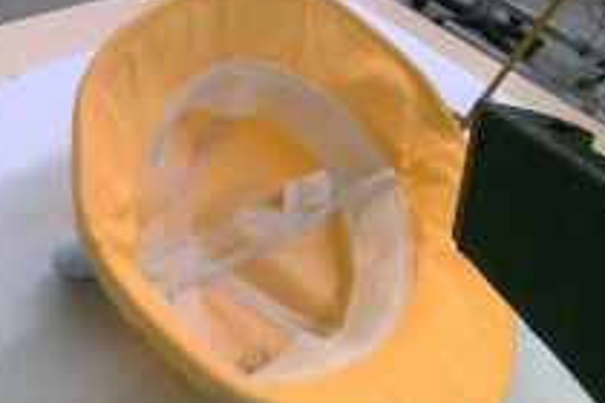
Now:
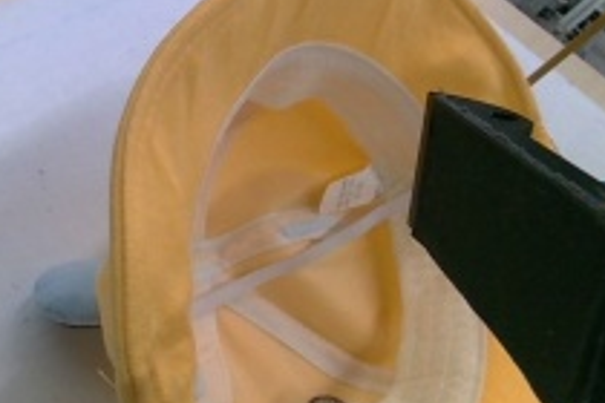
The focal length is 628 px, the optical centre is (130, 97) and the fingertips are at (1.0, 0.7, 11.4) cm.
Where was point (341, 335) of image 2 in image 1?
[307, 305]
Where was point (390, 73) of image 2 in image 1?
[317, 87]
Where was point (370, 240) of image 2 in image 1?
[329, 230]
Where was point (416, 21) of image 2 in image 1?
[331, 46]
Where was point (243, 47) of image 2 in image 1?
[173, 51]
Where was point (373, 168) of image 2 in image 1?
[325, 170]
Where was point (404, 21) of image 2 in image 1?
[321, 46]
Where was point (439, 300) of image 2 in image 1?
[379, 266]
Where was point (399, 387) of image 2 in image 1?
[343, 328]
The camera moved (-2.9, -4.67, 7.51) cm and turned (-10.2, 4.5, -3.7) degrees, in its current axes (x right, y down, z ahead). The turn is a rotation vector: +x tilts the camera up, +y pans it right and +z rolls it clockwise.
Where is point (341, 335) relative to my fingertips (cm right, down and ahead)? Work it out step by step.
Same point in image 1: (307, 305)
Lens distortion: small
With the camera's turn undone = (307, 305) rotated by (10.2, -4.5, 3.7) degrees = (239, 193)
Parallax in y = 193 - 335 = -142 px
Pixels from centre = 193 - 97 = 96 px
Depth = (focal length * move down - pixels from centre * move ahead) / parallax = (628 * (-4.67) - 96 * 7.51) / (-142) = (-2932.76 - 720.96) / (-142) = -3653.72 / (-142) = 25.7 cm
Right of the camera = (x - centre x) * depth / focal length = (341 - 130) * 25.7 / 628 = 8.6 cm
Down from the camera = (y - centre y) * depth / focal length = (335 - 97) * 25.7 / 628 = 9.7 cm
Offset = (right, down, depth) - fingertips = (8.6, 9.7, 25.7) - (1.0, 0.7, 11.4) = (7.6, 9.0, 14.3) cm
Between the fingers? no
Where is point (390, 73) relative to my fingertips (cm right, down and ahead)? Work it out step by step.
Same point in image 1: (317, 87)
Lens distortion: small
With the camera's turn undone = (317, 87) rotated by (10.2, -4.5, 3.7) degrees = (271, -14)
Parallax in x = 271 - 390 = -119 px
Pixels from centre = 271 - 130 = 141 px
Depth = (focal length * move right - pixels from centre * move ahead) / parallax = (628 * (-2.9) - 141 * 7.51) / (-119) = (-1821.2 - 1058.91) / (-119) = -2880.11 / (-119) = 24.2 cm
Right of the camera = (x - centre x) * depth / focal length = (390 - 130) * 24.2 / 628 = 10.0 cm
Down from the camera = (y - centre y) * depth / focal length = (73 - 97) * 24.2 / 628 = -0.9 cm
Offset = (right, down, depth) - fingertips = (10.0, -0.9, 24.2) - (1.0, 0.7, 11.4) = (9.0, -1.6, 12.8) cm
Between the fingers? no
